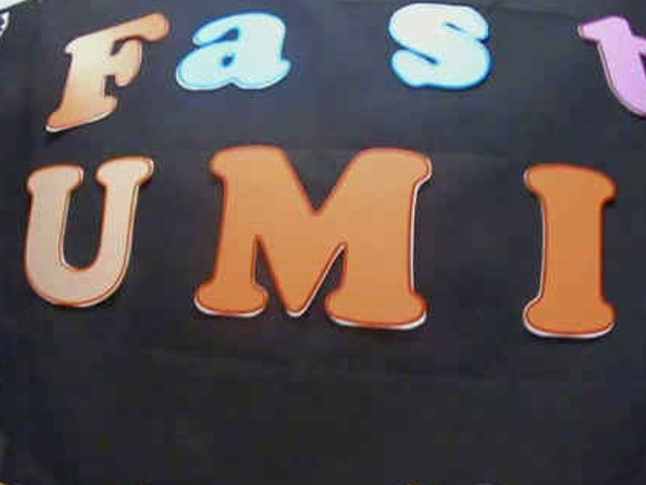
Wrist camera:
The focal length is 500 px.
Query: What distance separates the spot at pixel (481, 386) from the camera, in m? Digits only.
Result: 0.687
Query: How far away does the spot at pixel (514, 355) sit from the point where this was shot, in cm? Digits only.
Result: 69.3
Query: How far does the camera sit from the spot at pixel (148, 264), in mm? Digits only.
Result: 836
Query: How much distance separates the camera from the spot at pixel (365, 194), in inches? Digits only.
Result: 31.4
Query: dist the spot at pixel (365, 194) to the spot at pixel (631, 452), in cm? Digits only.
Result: 64.1
